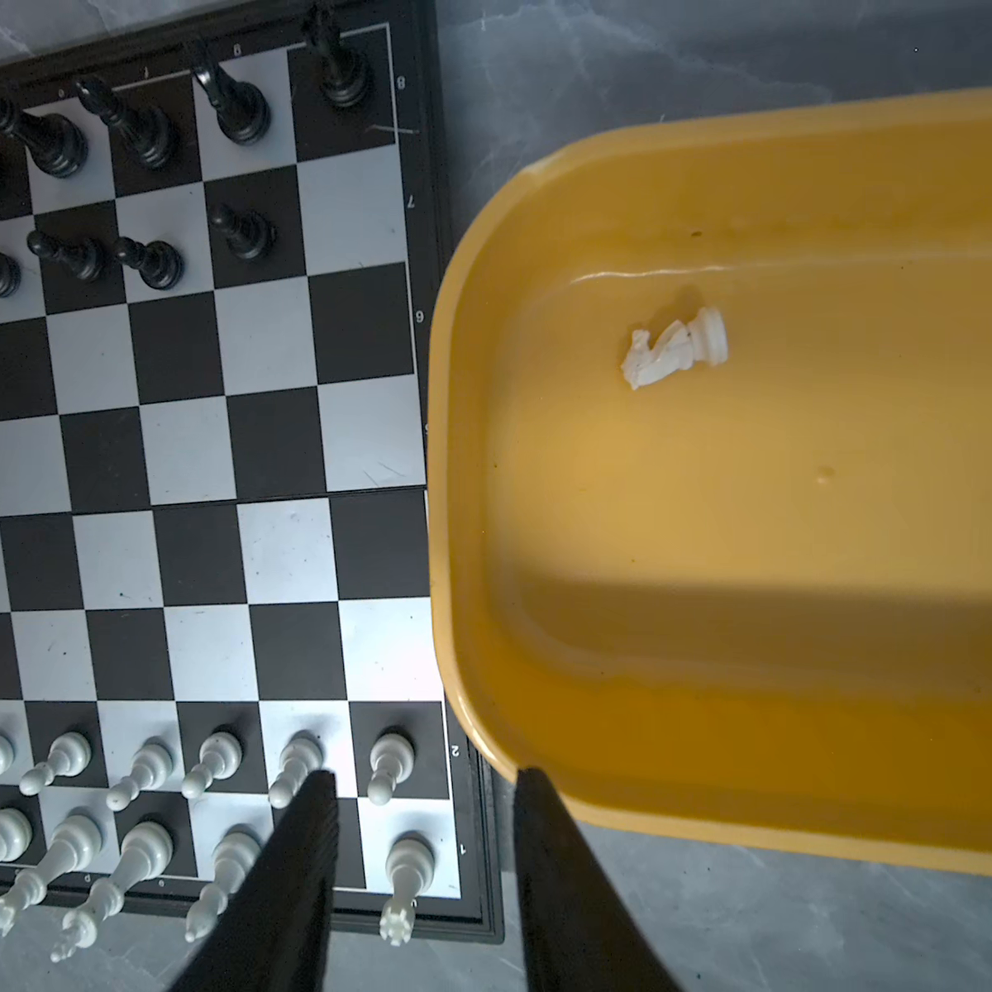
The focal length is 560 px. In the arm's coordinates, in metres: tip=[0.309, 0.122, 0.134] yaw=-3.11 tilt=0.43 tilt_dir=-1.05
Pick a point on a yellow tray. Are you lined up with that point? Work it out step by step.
Yellow tray: pixel (852, 515)
Where the gripper would land: (463, 661)
Gap right in the image ≈ 0.121 m
Gap up in the image ≈ 0.032 m
Image right, in the arm's axes = (cos(yaw), sin(yaw)) = (cos(-3.11), sin(-3.11)) = (-1.000, -0.032)
Image up, in the arm's axes = (-sin(yaw), cos(yaw)) = (0.032, -1.000)
Move = gap right × image right + gap up × image up = 0.121 × (-1.000, -0.032) + 0.032 × (0.032, -1.000) = (-0.120, -0.036) m
Target = tip + move = (0.309, 0.122) + (-0.120, -0.036) = (0.189, 0.086) m
Distance to move = √((-0.120)² + (-0.036)²) = 0.125 m
Lined up (within 0.02 m)? 0.125 ≥ 0.02, so no
